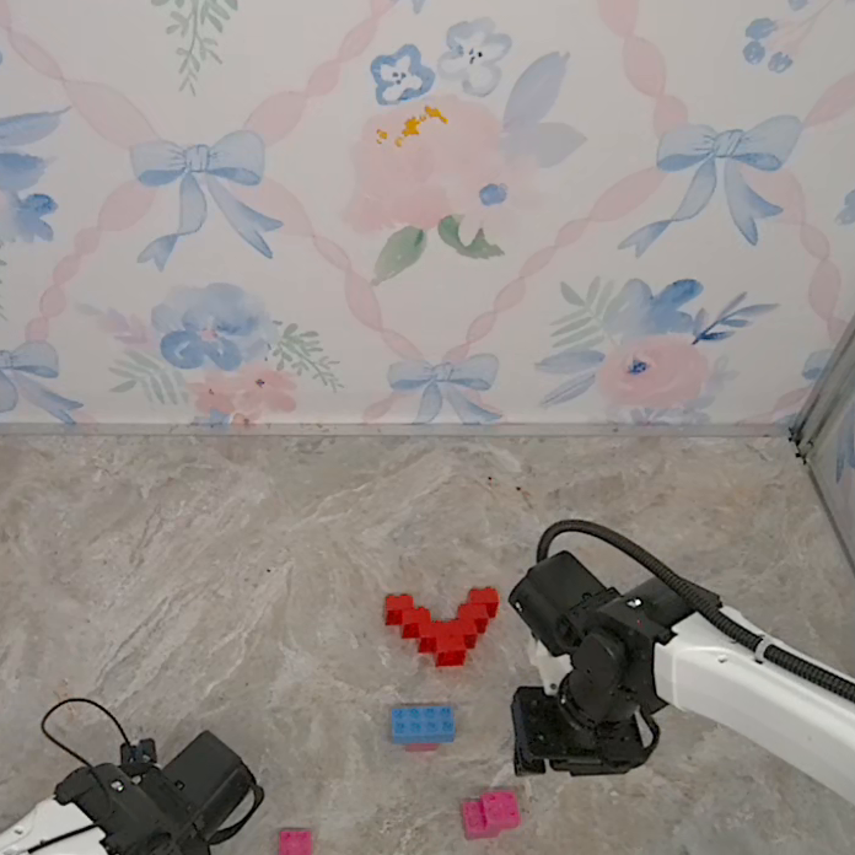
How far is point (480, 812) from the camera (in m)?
0.876
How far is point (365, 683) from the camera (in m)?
0.997
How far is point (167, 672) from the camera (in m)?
1.004
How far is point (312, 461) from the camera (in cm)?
120.1
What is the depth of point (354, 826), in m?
0.898
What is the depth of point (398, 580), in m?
1.082
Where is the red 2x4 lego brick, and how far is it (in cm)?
(436, 634), 100.9 cm
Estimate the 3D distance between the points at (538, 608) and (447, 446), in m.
0.519
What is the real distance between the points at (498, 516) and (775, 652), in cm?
60.1
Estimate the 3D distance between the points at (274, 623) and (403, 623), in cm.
14.7
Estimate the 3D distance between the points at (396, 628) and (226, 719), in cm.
21.5
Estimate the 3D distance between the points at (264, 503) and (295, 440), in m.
0.114
